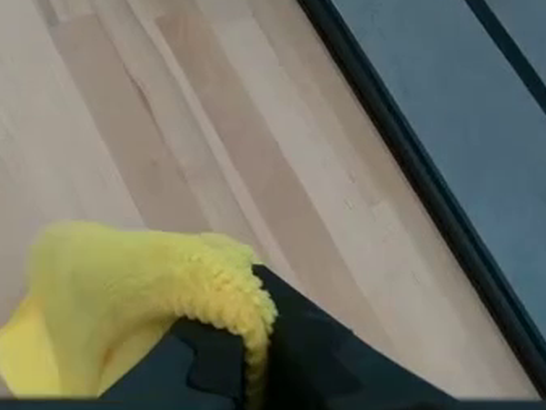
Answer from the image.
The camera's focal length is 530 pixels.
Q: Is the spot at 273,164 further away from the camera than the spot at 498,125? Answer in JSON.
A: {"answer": false}
